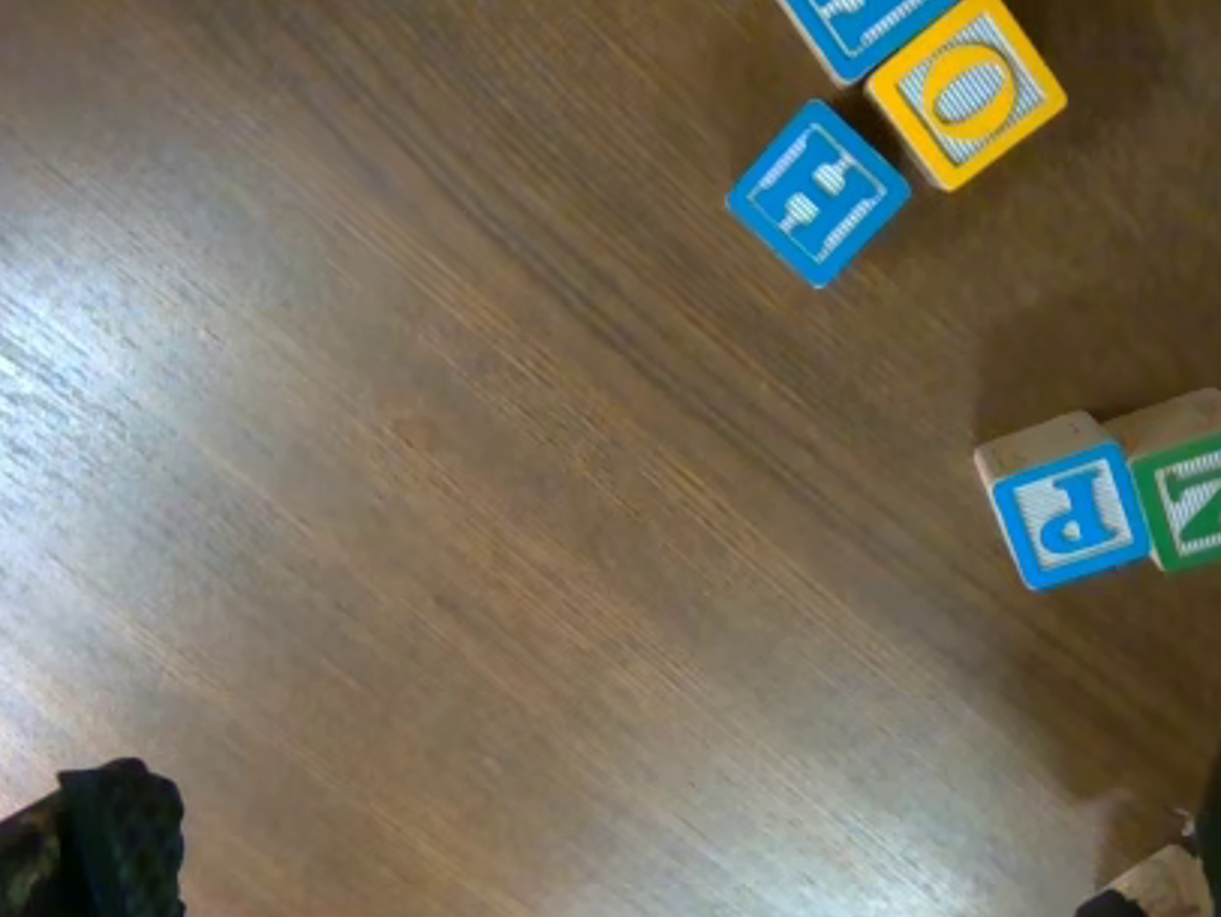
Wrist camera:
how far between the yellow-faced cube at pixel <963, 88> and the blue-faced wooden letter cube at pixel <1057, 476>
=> 8.9 centimeters.
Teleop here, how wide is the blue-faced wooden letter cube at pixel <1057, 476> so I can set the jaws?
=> 3.1 centimeters.
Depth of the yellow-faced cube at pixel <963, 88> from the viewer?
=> 20.5 centimeters.
